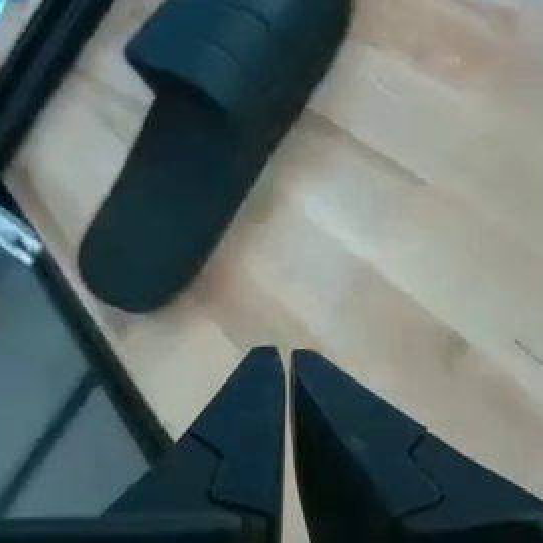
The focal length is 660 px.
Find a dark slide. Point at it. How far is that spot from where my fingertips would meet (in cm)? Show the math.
Where the fingertips would meet: at (301, 376), depth: about 10.9 cm
Dark slide: at (233, 47), depth: about 33.6 cm
Ahead = object depth - fingertip depth = 33.6 - 10.9 = 22.7 cm
Right of the fingertips: about -1.3 cm
Down from the fingertips: about -12.9 cm
Distance = sqrt(ahead^2 + right^2 + down^2) = sqrt(22.7^2 + (-1.3)^2 + (-12.9)^2) = 26.1 cm
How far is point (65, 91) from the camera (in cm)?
53.3
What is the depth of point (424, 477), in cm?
6.4
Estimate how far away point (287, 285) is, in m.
0.340
